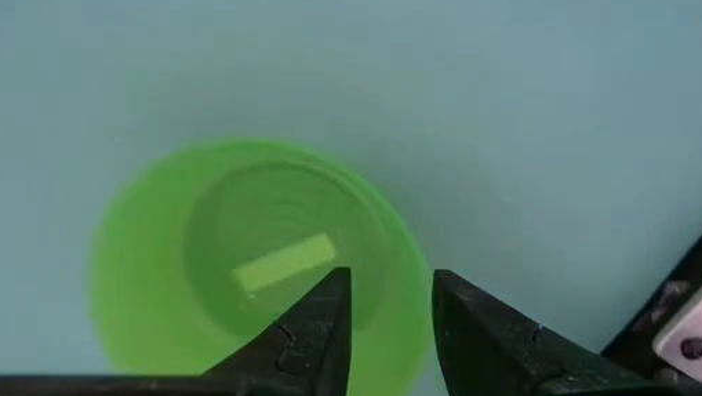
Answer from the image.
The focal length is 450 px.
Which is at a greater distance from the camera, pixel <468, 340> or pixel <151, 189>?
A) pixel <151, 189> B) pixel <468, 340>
A
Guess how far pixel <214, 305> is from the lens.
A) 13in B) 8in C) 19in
B
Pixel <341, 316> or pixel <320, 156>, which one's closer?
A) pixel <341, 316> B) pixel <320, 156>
A
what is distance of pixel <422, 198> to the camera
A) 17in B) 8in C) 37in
B
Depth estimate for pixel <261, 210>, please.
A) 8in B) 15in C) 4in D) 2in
A
